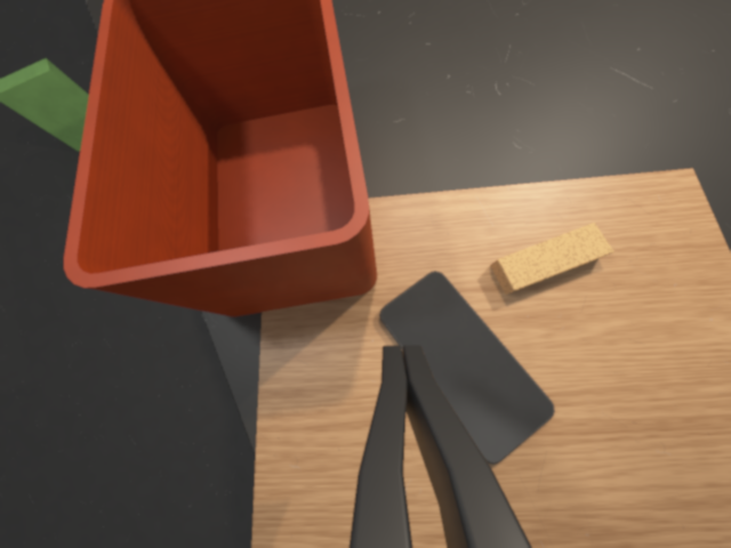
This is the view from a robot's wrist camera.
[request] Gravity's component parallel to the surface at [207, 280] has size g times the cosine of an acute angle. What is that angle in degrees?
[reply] Approx. 0 degrees.
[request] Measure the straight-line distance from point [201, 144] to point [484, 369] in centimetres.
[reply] Approx. 33 centimeters.
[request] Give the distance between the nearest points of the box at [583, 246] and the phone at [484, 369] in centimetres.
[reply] Approx. 3 centimeters.
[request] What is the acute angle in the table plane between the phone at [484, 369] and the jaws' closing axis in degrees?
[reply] Approx. 55 degrees.
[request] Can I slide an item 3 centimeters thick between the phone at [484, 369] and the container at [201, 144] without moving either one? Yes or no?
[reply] No.
